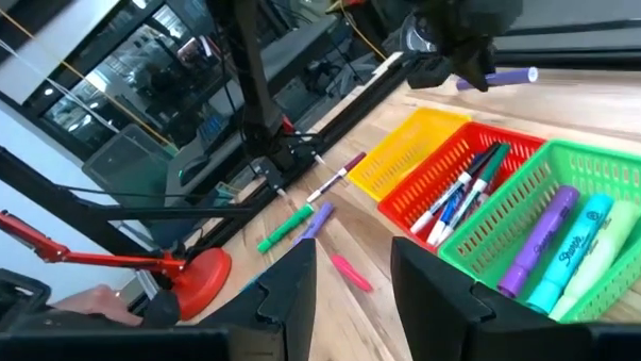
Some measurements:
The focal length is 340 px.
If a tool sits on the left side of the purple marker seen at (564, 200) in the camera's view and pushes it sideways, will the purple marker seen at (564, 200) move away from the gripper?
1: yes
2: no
1
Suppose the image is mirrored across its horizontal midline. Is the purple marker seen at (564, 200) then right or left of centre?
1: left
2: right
2
